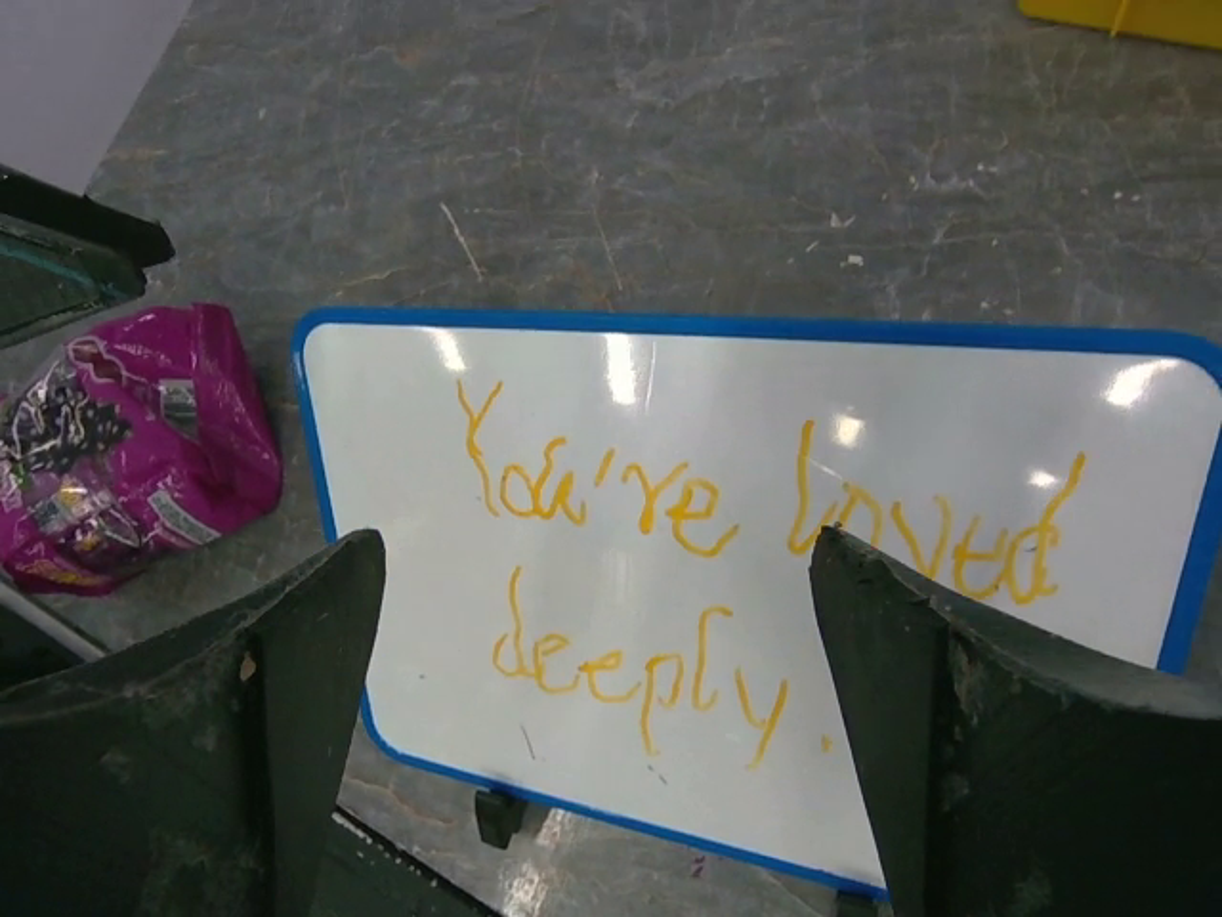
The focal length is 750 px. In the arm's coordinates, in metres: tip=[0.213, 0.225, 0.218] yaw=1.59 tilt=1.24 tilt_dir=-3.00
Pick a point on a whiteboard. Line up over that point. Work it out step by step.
Whiteboard: at (596, 491)
Where the gripper would land: (715, 621)
Error right in the picture: about -0.034 m
Error up in the picture: about 0.043 m
Picture right, in the arm's axes = (cos(yaw), sin(yaw)) = (cos(1.59), sin(1.59)) = (-0.019, 1.000)
Picture up, in the arm's axes = (-sin(yaw), cos(yaw)) = (-1.000, -0.019)
Move = error right * picture right + error up * picture up = -0.034 * (-0.019, 1.000) + 0.043 * (-1.000, -0.019) = (-0.042, -0.035) m
Target = tip + move = (0.213, 0.225) + (-0.042, -0.035) = (0.171, 0.190) m
Length of the move = sqrt((-0.042)^2 + (-0.035)^2) = 0.055 m
Lined up before the move (within 0.02 m)? 0.055 >= 0.02, so no
